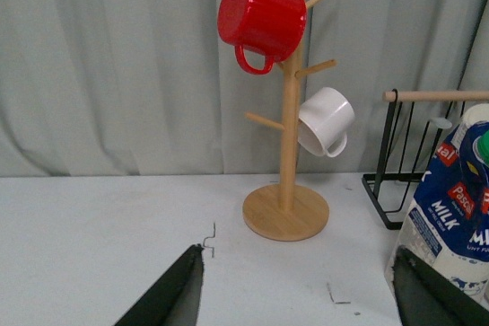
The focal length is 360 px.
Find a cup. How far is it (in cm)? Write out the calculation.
Pixel: (261, 19)
Edge pixels: (218, 15), (299, 41)
Size in pixels = sqrt((299 - 218)**2 + (41 - 15)**2) = 85 px
Actual size ~ 8.7 cm
Distance from the camera = focal length * actual size / size in pixels = 360 * 8.7 / 85 = 36.8 cm
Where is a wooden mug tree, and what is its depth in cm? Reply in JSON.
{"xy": [285, 211], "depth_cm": 51.2}
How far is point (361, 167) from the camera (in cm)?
62.4
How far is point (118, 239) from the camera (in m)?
0.483
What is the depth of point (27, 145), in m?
0.567
